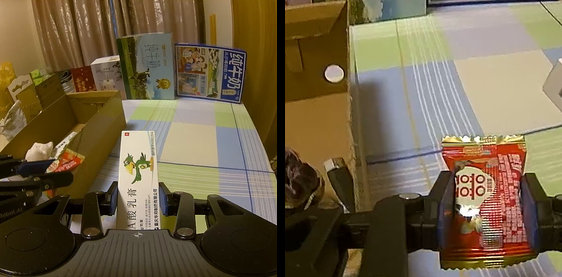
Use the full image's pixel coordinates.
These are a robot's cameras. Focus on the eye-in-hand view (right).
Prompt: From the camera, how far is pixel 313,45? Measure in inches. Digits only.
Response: 17.0

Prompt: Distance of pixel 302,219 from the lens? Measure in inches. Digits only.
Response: 3.9

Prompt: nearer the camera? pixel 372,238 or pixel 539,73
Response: pixel 372,238

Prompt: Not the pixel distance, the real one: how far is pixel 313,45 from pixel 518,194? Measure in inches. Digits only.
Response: 14.1

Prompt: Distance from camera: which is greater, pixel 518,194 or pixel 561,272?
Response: pixel 561,272

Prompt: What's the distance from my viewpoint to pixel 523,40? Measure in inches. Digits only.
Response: 23.0

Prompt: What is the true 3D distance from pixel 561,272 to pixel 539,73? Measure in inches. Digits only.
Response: 12.3

